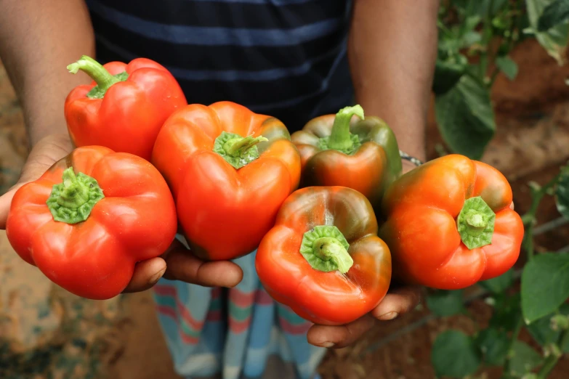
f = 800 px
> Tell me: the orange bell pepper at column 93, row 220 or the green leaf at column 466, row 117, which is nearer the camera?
The orange bell pepper is closer to the camera.
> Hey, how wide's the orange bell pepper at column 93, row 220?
Somewhere near 8.7 centimeters.
